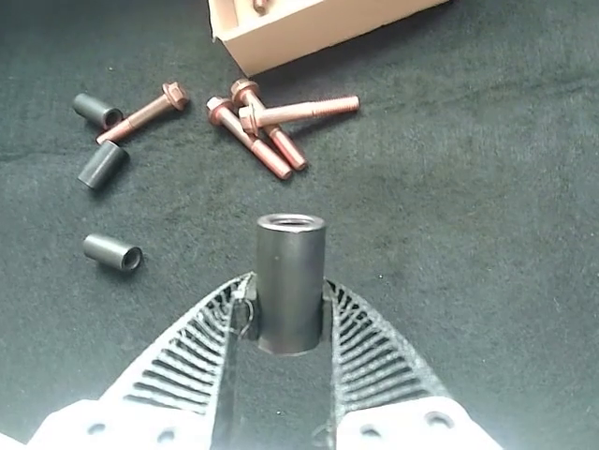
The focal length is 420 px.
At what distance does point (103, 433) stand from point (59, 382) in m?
0.25

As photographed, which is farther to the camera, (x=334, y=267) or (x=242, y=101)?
(x=242, y=101)

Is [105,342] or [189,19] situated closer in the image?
[105,342]

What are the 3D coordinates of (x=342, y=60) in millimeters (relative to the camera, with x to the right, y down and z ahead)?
(32, -109, 294)

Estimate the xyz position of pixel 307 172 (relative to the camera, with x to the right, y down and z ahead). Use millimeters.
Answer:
(8, -30, 276)

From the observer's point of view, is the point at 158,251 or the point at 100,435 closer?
the point at 100,435

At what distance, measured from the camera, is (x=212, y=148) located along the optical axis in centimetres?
30.1

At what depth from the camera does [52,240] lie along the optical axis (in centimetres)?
31.4

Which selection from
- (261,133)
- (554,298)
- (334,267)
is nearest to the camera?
(554,298)

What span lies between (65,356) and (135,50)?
23.6cm

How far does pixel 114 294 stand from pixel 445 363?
0.21 metres

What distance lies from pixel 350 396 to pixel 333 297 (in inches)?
1.50

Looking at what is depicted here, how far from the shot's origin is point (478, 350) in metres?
0.21

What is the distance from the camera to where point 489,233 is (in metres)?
0.23

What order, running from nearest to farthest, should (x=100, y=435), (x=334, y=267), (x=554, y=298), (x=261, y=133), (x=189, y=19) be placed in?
(x=100, y=435) → (x=554, y=298) → (x=334, y=267) → (x=261, y=133) → (x=189, y=19)

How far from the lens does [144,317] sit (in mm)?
277

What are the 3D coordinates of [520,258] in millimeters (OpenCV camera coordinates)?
(117, 21, 222)

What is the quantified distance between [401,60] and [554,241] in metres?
0.14

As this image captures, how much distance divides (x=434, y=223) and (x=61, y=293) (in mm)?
255

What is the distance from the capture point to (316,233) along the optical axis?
117mm

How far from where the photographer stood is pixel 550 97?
0.802 feet

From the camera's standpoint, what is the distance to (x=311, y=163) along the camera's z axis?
0.28m

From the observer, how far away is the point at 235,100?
291 millimetres
